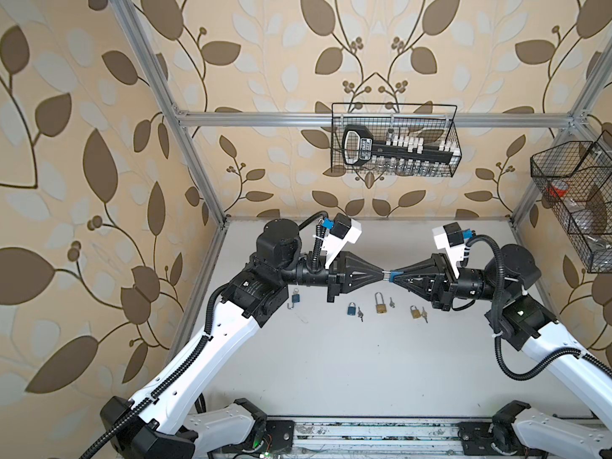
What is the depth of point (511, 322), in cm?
51.1
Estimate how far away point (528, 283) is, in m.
0.473
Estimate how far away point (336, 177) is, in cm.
112.3
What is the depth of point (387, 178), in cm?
112.6
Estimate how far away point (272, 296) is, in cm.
49.2
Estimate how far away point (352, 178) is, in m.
1.128
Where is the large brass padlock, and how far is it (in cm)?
(381, 308), 97.5 cm
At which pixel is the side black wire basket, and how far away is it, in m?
(598, 196), 0.818 m
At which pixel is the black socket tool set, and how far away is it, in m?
(399, 153), 0.847 m
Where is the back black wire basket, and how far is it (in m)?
(387, 140), 0.833 m
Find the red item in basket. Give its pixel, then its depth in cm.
(559, 188), 89.5 cm
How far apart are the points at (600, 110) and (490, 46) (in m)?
0.373
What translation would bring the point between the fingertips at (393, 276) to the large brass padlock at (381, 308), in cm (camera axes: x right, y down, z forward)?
1.9, 13.4, 40.0
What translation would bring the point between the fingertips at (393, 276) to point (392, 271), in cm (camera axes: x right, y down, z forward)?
-0.1, -0.8, -0.4
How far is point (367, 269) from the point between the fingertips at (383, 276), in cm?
3.9
